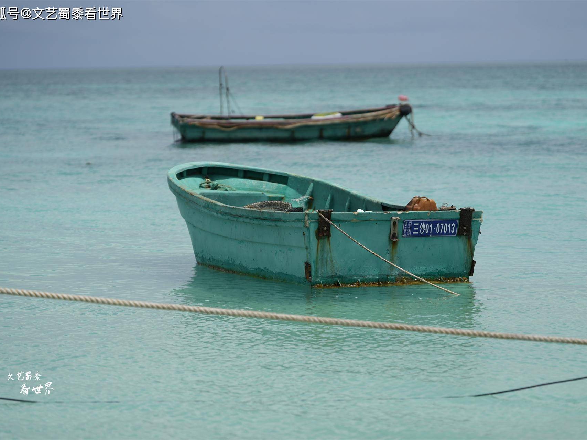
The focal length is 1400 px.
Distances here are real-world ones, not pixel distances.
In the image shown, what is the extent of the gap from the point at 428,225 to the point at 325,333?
2.37 meters

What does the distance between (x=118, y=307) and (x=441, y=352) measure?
4.72 meters

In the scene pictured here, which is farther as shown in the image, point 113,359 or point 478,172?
point 478,172

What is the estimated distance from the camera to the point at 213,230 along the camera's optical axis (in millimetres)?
18880

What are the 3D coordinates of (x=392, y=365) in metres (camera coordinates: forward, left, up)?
(12.78, -0.90, -1.33)

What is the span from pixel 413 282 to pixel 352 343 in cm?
333

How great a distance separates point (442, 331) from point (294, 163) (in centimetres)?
3861

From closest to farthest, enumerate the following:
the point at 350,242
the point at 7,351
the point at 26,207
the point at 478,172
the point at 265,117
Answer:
1. the point at 7,351
2. the point at 350,242
3. the point at 26,207
4. the point at 478,172
5. the point at 265,117

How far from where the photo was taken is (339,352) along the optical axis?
13.5m

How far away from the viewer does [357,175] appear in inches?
1627

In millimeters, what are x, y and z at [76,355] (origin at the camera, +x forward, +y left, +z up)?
(13479, 2084, -1306)

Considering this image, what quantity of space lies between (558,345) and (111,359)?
4354 millimetres

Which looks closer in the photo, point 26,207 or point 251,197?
point 251,197

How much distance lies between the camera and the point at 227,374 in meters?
12.5

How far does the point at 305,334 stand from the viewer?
14656 millimetres

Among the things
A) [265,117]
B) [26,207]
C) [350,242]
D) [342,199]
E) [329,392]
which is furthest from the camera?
[265,117]

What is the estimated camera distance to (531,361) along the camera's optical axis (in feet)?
42.5

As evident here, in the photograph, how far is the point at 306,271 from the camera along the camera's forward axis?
54.2 ft

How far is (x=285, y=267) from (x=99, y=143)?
147ft

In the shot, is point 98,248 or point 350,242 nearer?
point 350,242

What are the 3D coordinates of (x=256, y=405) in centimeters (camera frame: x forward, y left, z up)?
(1130, 30, -149)

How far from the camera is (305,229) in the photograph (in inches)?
627

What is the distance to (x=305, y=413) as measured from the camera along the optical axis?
11.0 m
